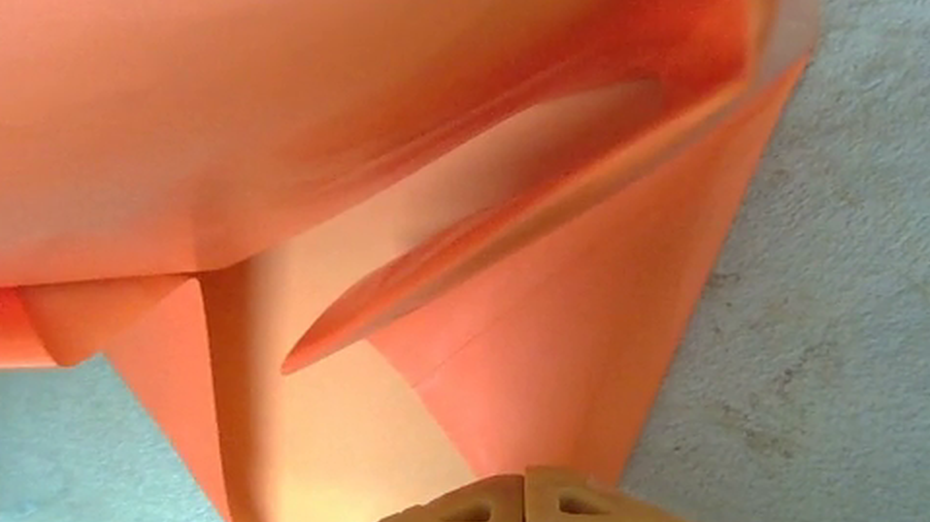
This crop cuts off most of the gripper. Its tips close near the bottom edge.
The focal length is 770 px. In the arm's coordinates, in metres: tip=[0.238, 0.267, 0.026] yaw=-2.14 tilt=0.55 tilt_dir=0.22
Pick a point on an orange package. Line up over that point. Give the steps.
Orange package: pixel (346, 101)
Spot straight below the gripper: (565, 472)
Error right in the picture ≈ -0.012 m
Error up in the picture ≈ 0.048 m
Picture right, in the arm's axes = (cos(yaw), sin(yaw)) = (cos(-2.14), sin(-2.14)) = (-0.539, -0.842)
Picture up, in the arm's axes = (-sin(yaw), cos(yaw)) = (0.842, -0.539)
Move = error right · picture right + error up · picture up = -0.012 · (-0.539, -0.842) + 0.048 · (0.842, -0.539) = (0.047, -0.016) m
Goal = tip + move = (0.238, 0.267) + (0.047, -0.016) = (0.285, 0.251) m
Length of the move = √(0.047² + (-0.016)²) = 0.050 m
Already lined up (within 0.02 m)? 0.050 ≥ 0.02, so no
